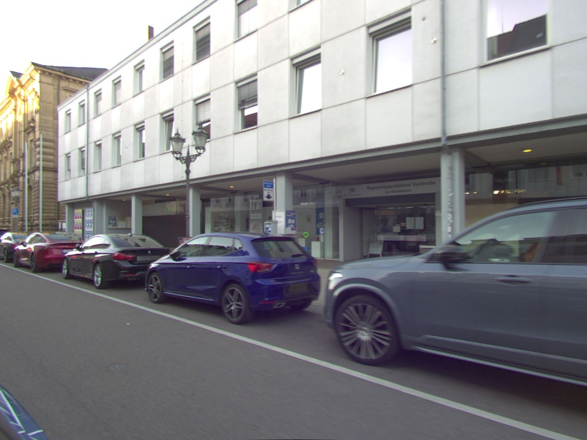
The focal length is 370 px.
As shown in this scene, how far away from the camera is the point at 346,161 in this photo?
11.7 meters

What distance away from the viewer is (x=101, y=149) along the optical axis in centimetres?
2492

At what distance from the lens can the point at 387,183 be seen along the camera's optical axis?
13575 mm

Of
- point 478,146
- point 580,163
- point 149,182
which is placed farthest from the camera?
point 149,182

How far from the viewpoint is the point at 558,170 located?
10.7m

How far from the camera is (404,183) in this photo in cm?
1311

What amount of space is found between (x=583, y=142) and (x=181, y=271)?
988cm

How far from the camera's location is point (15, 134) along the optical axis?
4425 centimetres

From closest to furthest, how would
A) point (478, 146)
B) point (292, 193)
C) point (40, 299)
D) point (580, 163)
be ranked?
point (40, 299), point (478, 146), point (580, 163), point (292, 193)

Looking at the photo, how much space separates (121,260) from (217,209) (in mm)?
13337

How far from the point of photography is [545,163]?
36.1ft

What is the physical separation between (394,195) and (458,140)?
4287 millimetres

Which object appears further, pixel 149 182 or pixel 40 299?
pixel 149 182

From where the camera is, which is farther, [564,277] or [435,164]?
[435,164]

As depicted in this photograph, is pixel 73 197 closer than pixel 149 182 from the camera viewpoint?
No

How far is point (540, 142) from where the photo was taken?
9117 mm

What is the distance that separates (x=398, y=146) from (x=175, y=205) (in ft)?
59.4

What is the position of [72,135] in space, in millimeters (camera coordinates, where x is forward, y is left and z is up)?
(29074, 17474, 6473)

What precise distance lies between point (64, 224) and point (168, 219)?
15.2 m

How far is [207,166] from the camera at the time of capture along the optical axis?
1654 centimetres

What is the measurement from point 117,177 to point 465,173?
20.6m

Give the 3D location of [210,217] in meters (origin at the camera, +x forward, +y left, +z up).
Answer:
(21.79, 4.91, 0.14)

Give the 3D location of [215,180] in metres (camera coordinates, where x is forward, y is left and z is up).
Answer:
(16.34, 3.45, 1.71)
